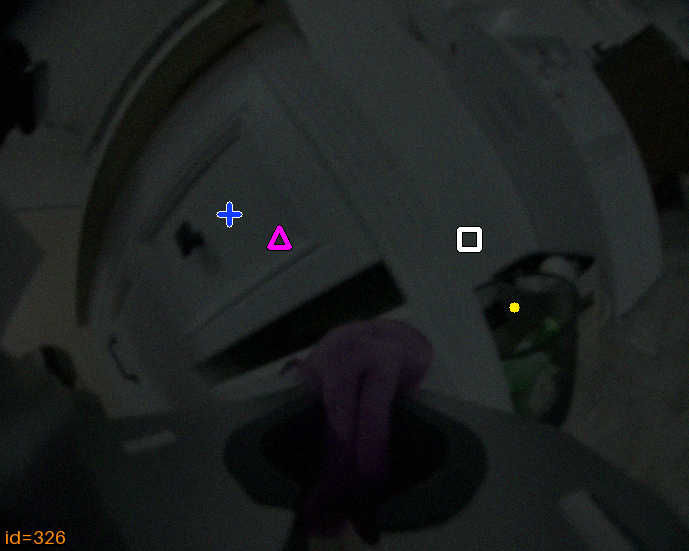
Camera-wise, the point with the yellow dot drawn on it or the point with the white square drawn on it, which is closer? point with the yellow dot drawn on it
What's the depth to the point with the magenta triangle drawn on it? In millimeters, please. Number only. 162
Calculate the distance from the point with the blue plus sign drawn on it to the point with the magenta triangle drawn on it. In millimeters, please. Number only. 59
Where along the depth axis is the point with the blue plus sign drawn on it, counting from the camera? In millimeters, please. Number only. 168
